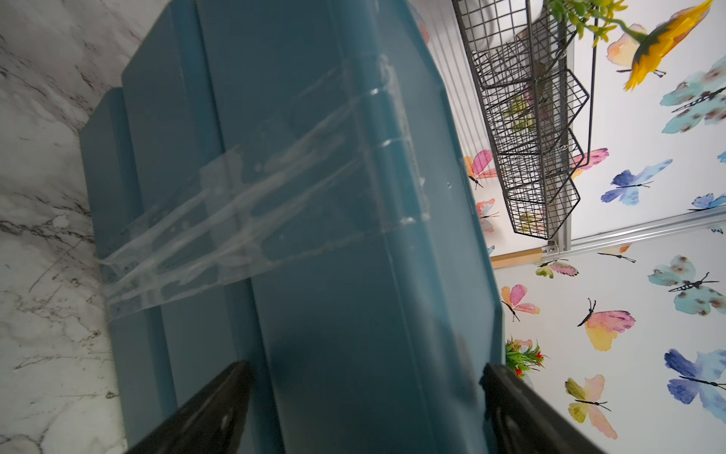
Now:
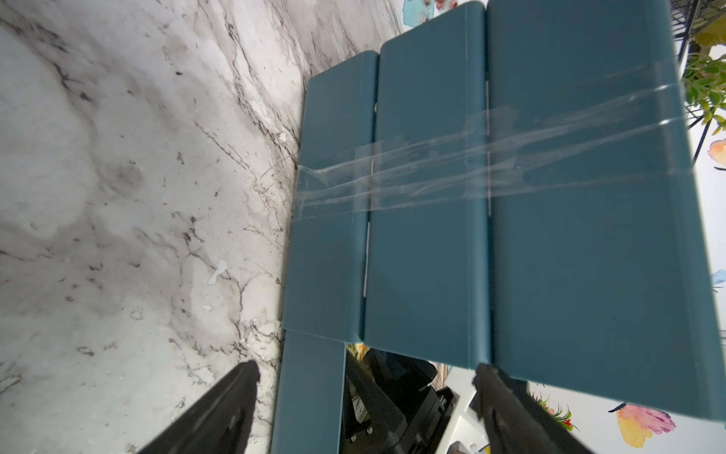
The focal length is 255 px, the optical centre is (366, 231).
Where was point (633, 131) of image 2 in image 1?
[341, 171]
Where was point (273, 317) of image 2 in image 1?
[115, 439]
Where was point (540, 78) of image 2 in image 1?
[252, 104]
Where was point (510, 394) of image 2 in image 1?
on the gripper
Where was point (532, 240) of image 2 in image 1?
[283, 333]
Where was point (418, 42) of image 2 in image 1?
[150, 67]
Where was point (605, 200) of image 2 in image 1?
[332, 274]
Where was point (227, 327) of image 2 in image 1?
out of view
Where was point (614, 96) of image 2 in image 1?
[316, 121]
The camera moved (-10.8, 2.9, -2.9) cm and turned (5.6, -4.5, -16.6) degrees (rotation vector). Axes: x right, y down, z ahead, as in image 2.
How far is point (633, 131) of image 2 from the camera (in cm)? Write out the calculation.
In image 1: (341, 171)
Lens distortion: small
Without the rotation = (341, 171) rotated by (-5.6, 4.5, 16.6) degrees = (375, 195)
Shift in x = 375 - 633 = -258 px
Pixels from centre = 375 - 366 = 9 px
Depth = (focal length * move right - pixels from centre * move ahead) / shift = (255 * (-10.8) - 9 * (-2.9)) / (-258) = (-2754 - (-26.1)) / (-258) = -2727.9 / (-258) = 10.6 cm
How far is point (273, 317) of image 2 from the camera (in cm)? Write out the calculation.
In image 1: (115, 439)
Lens distortion: small, but non-square pixels can throw off triangulation
Depth ~ 19.6 cm
